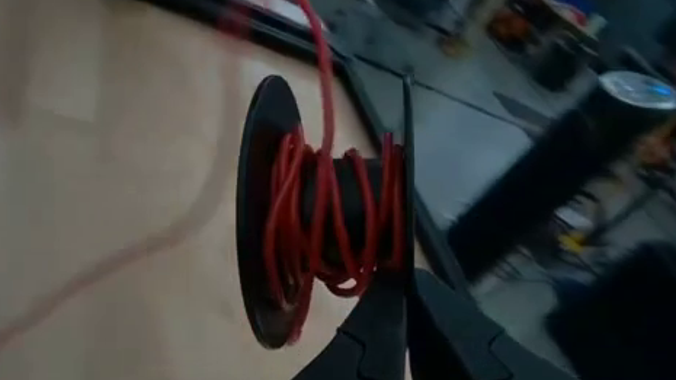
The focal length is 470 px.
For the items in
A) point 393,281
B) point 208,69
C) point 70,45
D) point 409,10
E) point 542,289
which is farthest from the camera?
point 409,10

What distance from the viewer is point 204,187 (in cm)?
37.9

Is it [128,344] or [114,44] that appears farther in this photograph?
[114,44]

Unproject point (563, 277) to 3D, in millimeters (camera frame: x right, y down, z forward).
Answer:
(1130, 437, 2290)

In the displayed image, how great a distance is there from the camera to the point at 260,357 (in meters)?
0.30

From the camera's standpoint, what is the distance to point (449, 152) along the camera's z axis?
291.4 centimetres

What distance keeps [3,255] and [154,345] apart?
0.308 ft

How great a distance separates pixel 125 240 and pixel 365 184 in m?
0.24

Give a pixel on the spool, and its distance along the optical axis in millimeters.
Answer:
(313, 229), 112 millimeters

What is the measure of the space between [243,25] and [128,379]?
0.47 m

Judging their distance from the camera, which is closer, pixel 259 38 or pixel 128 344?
pixel 128 344

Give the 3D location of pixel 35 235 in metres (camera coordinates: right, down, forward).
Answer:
(-0.175, 0.026, 0.279)

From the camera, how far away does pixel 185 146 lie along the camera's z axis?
15.86 inches

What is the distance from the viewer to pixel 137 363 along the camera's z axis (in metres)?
0.26

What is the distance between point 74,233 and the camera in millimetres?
292

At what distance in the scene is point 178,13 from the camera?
1.832 ft

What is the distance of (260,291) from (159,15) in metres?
0.51

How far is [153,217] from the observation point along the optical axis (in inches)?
13.06
